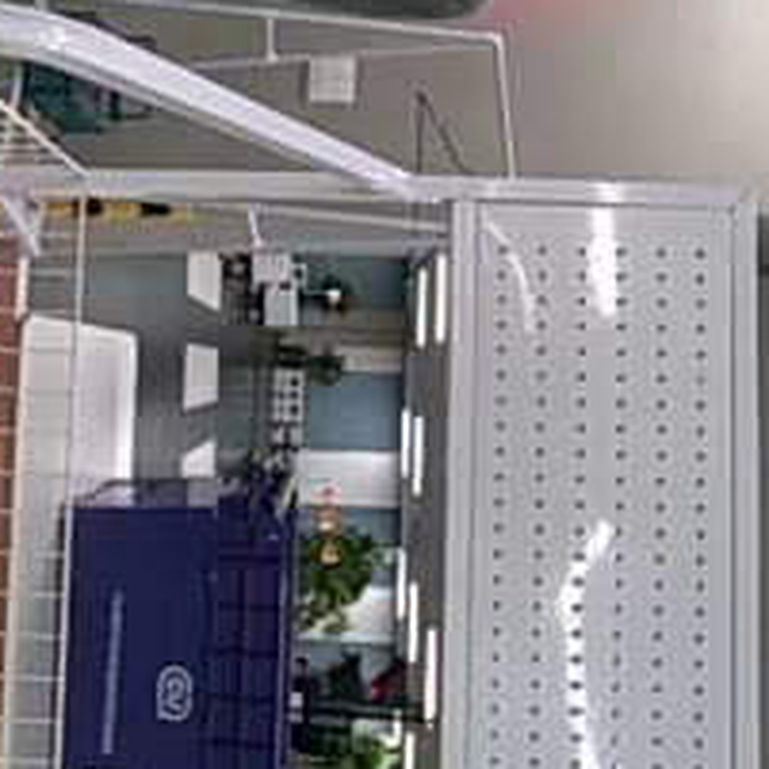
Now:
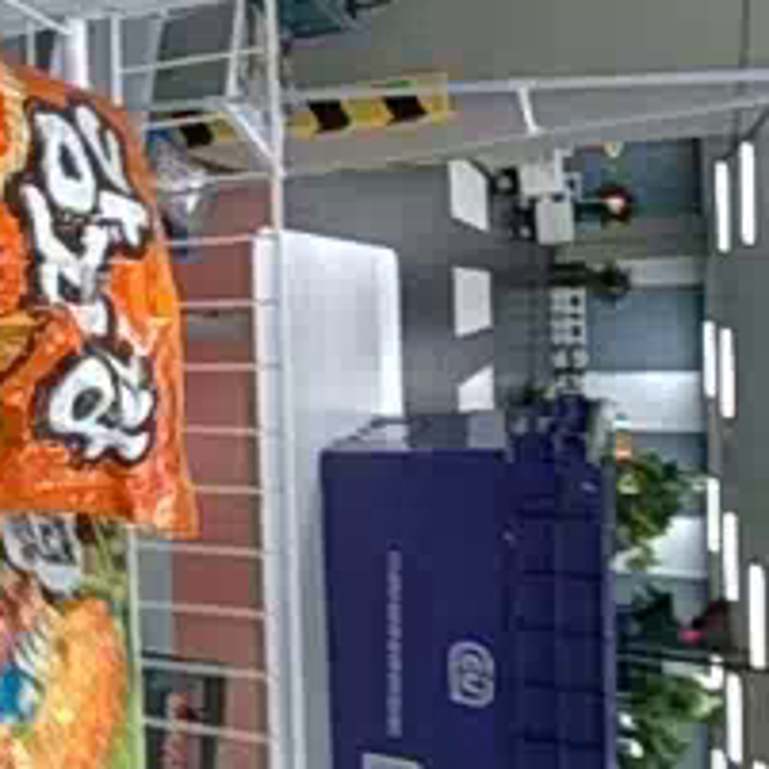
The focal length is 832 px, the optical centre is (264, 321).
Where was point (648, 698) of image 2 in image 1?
[338, 760]
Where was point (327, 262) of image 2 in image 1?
[77, 344]
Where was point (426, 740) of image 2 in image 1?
[131, 752]
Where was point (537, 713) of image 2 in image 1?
[224, 723]
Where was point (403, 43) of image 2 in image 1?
[156, 155]
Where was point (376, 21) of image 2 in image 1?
[134, 131]
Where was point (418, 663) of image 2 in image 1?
[132, 684]
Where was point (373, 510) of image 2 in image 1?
[104, 556]
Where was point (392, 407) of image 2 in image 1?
[123, 471]
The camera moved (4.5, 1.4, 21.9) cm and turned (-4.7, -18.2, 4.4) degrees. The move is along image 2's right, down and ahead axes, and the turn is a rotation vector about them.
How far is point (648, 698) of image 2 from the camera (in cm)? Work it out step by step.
Match in image 1: (338, 760)
Lens distortion: small
Corrected for the turn = (338, 760) rotated by (4.7, 18.2, -4.4) degrees = (647, 692)
Parallax in y = 692 - 698 = -6 px, too small to triangulate
Depth by eye ~ 964.9 cm
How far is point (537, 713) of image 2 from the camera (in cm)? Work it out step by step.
Match in image 1: (224, 723)
Lens distortion: small
Corrected for the turn = (224, 723) rotated by (4.7, 18.2, -4.4) degrees = (520, 648)
Parallax in y = 648 - 713 = -65 px
Pixels from centre = 648 - 321 = 327 px
Depth = (focal length * move down - pixels from centre * move ahead) / parallax = (832 * 1.4 - 327 * 21.9) / (-65) = (1164.8 - 7161.3) / (-65) = -5996.5 / (-65) = 92.3 cm
